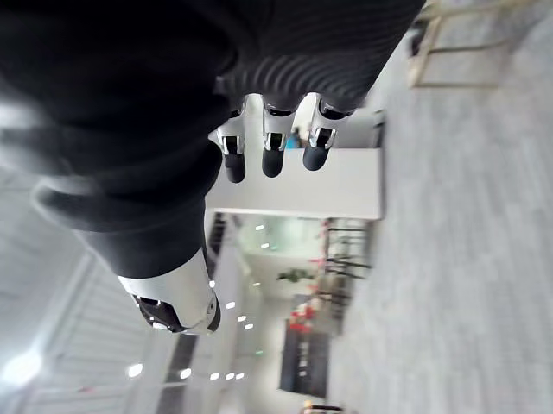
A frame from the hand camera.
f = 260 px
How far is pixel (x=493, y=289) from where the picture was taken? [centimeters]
Roughly 94.3 centimeters.
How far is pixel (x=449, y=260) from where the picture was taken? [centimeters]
Roughly 120.6 centimeters.
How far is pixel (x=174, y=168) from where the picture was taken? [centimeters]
Roughly 5.8 centimeters.
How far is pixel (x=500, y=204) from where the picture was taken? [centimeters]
Roughly 96.3 centimeters.
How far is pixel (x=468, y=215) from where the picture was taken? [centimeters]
Roughly 111.6 centimeters.
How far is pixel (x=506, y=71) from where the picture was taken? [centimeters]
Roughly 99.2 centimeters.
